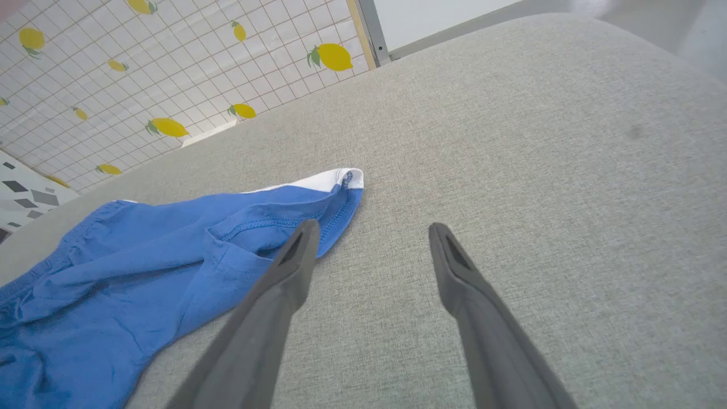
Prompt: Which of the spot at pixel 324,75 or the leg hem @ 341,192 is the shorter distance from the camera?
Options: the spot at pixel 324,75 | the leg hem @ 341,192
Response: the leg hem @ 341,192

Prompt: Which of the spot at pixel 87,120 or the spot at pixel 435,151 is the shorter distance from the camera?
Options: the spot at pixel 435,151 | the spot at pixel 87,120
Response: the spot at pixel 435,151

Prompt: What's the range from the camera to the spot at pixel 463,240?
Options: 18 centimetres | 10 centimetres | 56 centimetres | 32 centimetres
Response: 18 centimetres

Prompt: Can you tell how far the spot at pixel 672,132 is from the camera?
Options: 18 centimetres | 29 centimetres
Response: 18 centimetres

